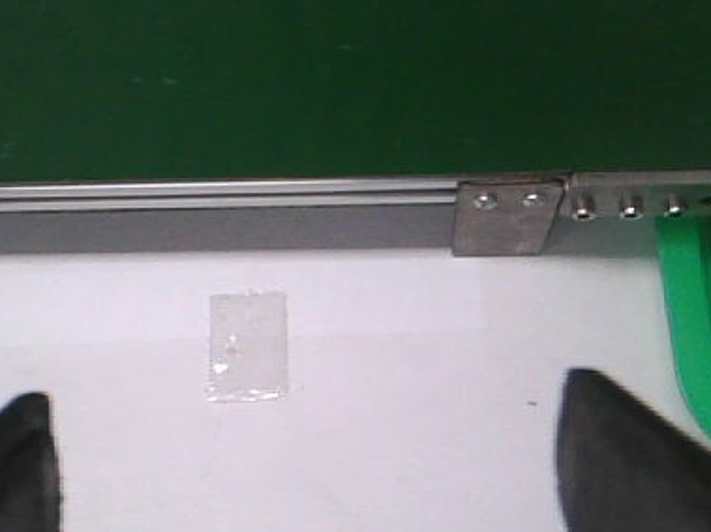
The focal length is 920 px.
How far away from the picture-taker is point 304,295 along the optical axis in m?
0.36

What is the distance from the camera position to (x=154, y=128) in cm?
30.9

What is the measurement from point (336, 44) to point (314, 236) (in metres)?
0.09

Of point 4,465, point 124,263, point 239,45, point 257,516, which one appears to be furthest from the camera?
point 124,263

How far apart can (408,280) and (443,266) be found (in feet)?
0.05

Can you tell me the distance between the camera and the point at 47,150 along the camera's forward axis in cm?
30.8

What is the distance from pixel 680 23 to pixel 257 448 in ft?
0.69

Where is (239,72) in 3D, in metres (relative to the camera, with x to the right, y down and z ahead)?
(-0.040, -0.067, 0.315)

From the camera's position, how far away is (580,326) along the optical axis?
35.6 centimetres

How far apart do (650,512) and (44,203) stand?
263 mm

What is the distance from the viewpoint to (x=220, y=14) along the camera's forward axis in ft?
1.06

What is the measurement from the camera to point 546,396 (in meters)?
0.35

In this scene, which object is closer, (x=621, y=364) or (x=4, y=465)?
(x=4, y=465)

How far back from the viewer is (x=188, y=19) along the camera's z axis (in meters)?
0.32

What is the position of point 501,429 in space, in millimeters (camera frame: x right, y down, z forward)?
(53, 59, 345)

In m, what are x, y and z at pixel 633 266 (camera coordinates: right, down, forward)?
(0.105, 0.000, 0.362)

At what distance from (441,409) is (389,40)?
5.35 inches

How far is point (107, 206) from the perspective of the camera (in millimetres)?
316

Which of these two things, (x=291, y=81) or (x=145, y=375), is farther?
(x=145, y=375)

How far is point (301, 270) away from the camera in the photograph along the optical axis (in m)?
0.37

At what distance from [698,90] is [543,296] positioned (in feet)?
0.32

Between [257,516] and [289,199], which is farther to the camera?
[257,516]

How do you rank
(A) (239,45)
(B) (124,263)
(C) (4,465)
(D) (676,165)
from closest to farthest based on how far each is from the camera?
(C) (4,465), (D) (676,165), (A) (239,45), (B) (124,263)
